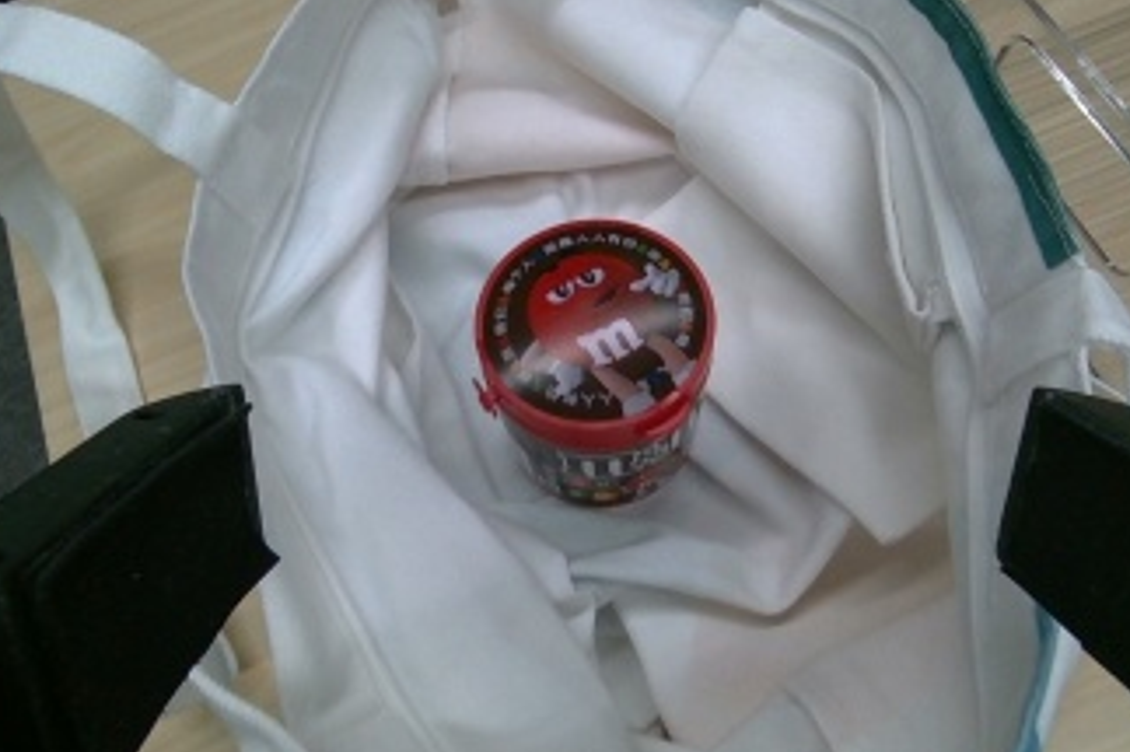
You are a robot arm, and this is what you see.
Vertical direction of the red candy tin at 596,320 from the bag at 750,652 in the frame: up
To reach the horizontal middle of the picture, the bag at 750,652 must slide left.
